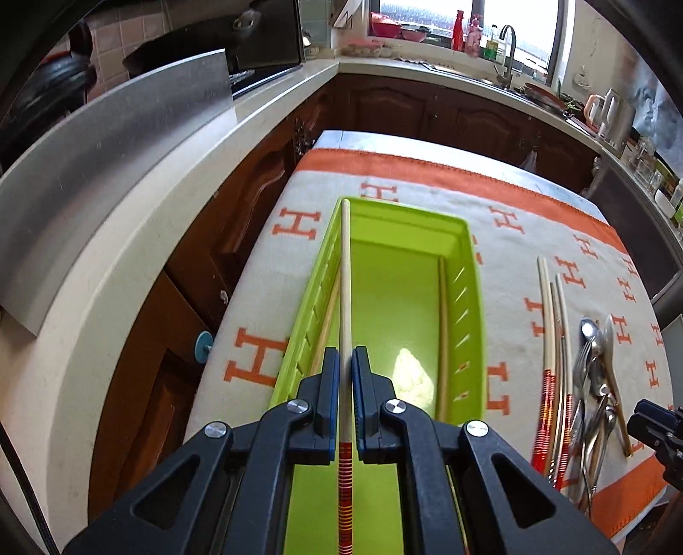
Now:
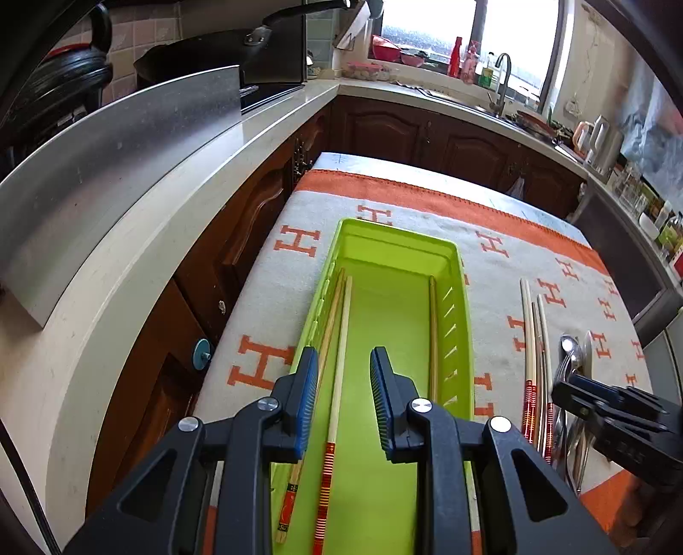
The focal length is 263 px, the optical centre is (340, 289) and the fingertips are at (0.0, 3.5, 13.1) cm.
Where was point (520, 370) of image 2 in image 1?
[538, 358]
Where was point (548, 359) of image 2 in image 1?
[568, 346]
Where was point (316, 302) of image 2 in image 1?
[313, 290]
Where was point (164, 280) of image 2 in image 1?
[152, 276]
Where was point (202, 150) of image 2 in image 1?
[190, 139]
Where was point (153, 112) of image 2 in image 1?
[135, 105]
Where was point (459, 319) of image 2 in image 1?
[471, 303]
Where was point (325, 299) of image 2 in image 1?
[322, 286]
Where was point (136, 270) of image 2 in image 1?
[119, 269]
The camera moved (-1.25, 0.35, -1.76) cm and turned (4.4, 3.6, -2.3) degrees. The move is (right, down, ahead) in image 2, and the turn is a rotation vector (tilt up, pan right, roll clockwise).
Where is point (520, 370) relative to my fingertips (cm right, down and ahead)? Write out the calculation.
In image 1: (538, 358)
Lens distortion: too large to triangulate
Estimated depth ≈ 20.4 cm
Right of the camera ≈ 17.7 cm
Down from the camera ≈ 7.9 cm
Offset = (right, down, depth) − fingertips = (17.7, 7.9, 20.4) − (0.0, 3.5, 13.1) = (17.7, 4.4, 7.3) cm
Is that point where the fingertips would close? no
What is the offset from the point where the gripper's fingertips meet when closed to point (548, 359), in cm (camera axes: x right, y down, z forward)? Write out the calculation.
In image 1: (568, 346)
Lens distortion: too large to triangulate
Estimated depth ≈ 20.9 cm
Right of the camera ≈ 22.4 cm
Down from the camera ≈ 7.6 cm
Offset = (right, down, depth) − fingertips = (22.4, 7.6, 20.9) − (0.0, 3.5, 13.1) = (22.4, 4.1, 7.8) cm
Is that point where the fingertips would close? no
